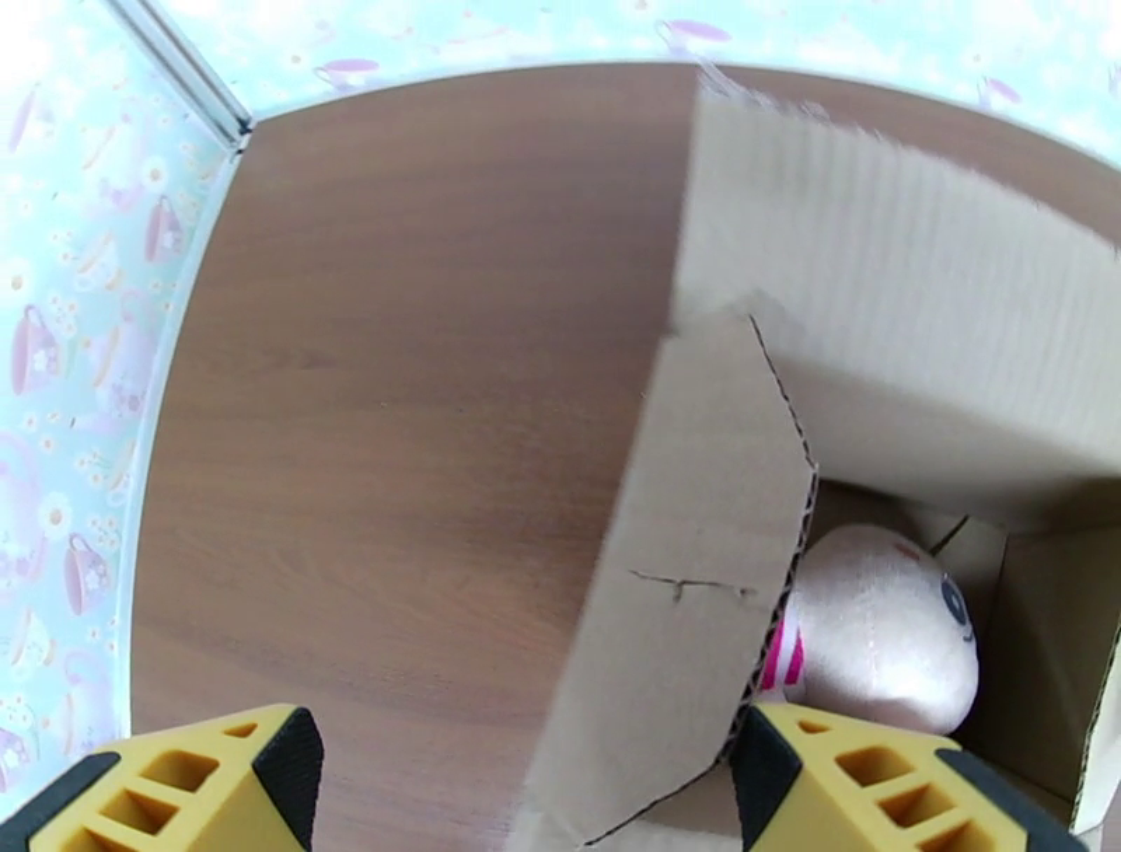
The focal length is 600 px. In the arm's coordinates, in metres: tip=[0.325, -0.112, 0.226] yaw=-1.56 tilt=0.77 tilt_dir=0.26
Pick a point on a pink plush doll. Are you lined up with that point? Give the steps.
Pink plush doll: pixel (873, 643)
Where the gripper would land, going straight down: (629, 640)
Gap right in the image ≈ 0.101 m
Gap up in the image ≈ -0.002 m
Image right, in the arm's axes = (cos(yaw), sin(yaw)) = (cos(-1.56), sin(-1.56)) = (0.011, -1.000)
Image up, in the arm's axes = (-sin(yaw), cos(yaw)) = (1.000, 0.011)
Move = gap right × image right + gap up × image up = 0.101 × (0.011, -1.000) + (-0.002) × (1.000, 0.011) = (-0.001, -0.101) m
Target = tip + move = (0.325, -0.112) + (-0.001, -0.101) = (0.324, -0.213) m
Distance to move = √((-0.001)² + (-0.101)²) = 0.101 m
Lined up (within 0.02 m)? 0.101 ≥ 0.02, so no
